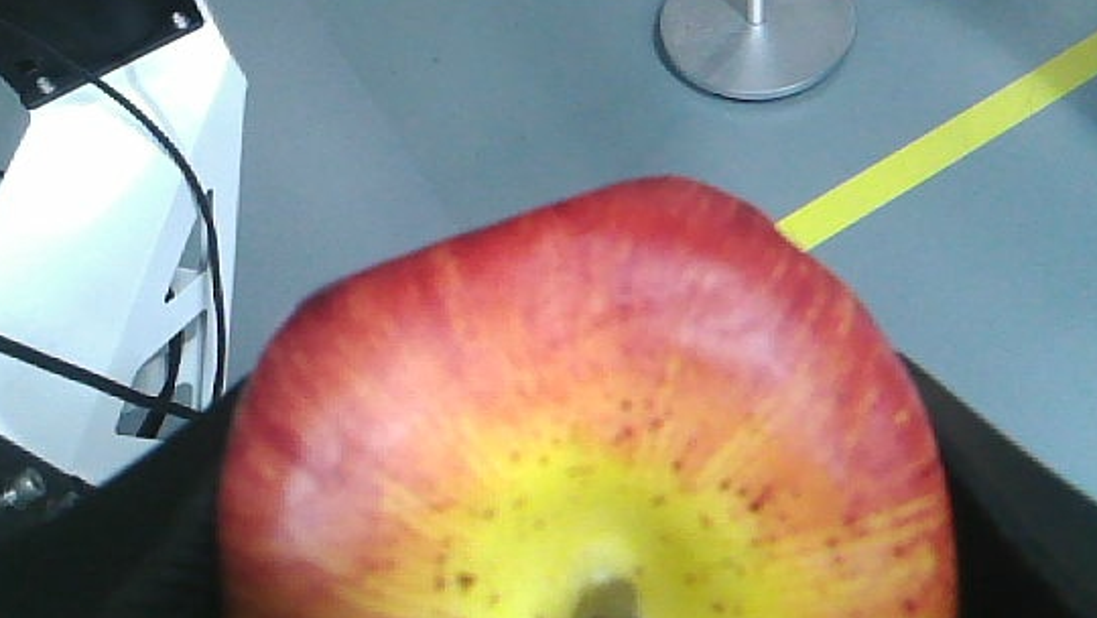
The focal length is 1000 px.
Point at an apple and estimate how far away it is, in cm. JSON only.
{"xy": [590, 387], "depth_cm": 8.7}
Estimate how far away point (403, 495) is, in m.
0.082
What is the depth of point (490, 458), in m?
0.084
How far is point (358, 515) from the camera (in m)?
0.082
